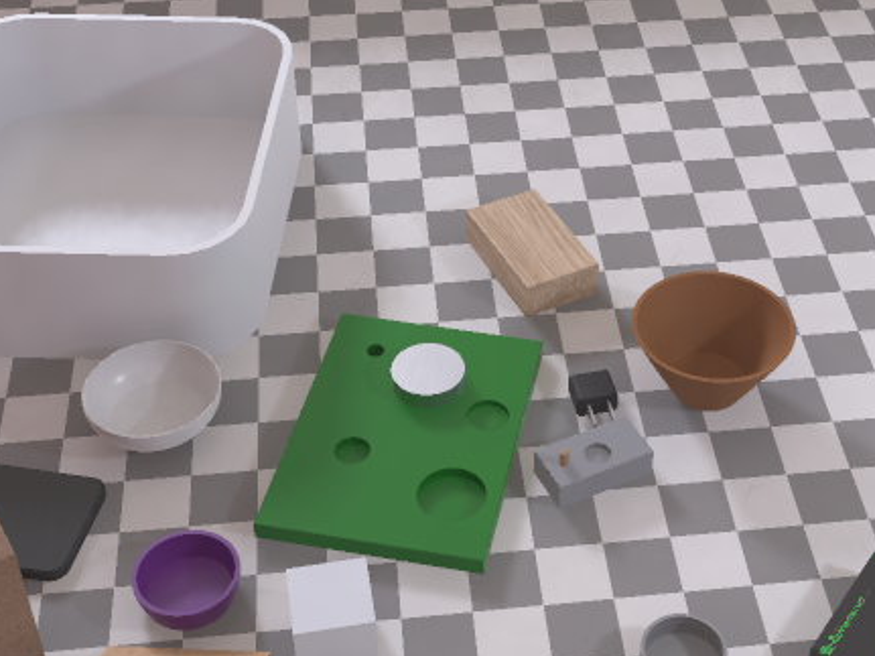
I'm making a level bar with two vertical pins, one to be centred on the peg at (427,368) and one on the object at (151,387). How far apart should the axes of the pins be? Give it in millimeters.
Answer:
roughly 169 millimetres
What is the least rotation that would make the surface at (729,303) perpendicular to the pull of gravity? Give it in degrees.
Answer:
roughly 62 deg
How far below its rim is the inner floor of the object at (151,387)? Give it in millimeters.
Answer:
roughly 24 millimetres
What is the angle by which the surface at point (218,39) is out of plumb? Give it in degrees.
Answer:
roughly 0 deg
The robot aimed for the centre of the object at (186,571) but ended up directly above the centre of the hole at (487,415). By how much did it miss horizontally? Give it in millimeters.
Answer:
roughly 207 millimetres
